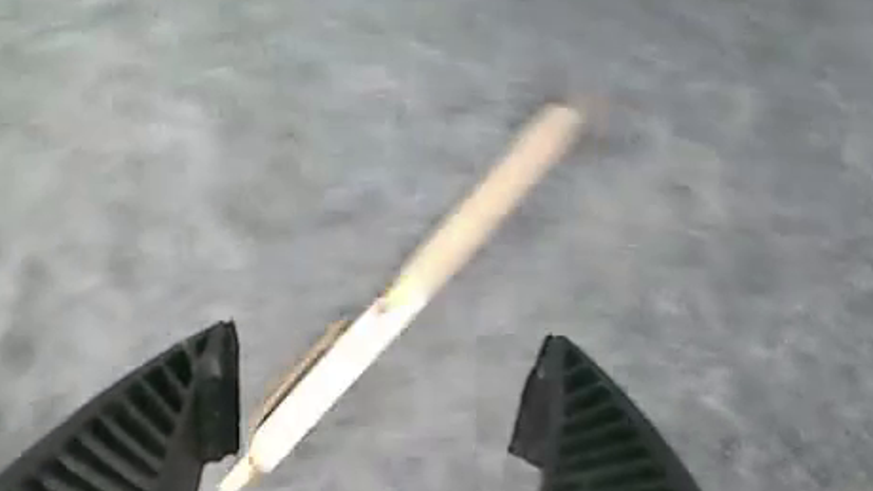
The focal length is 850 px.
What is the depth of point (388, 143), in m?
0.237
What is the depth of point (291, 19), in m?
0.241
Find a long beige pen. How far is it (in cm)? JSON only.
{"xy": [420, 272], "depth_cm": 23.5}
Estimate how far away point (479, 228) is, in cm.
23.2
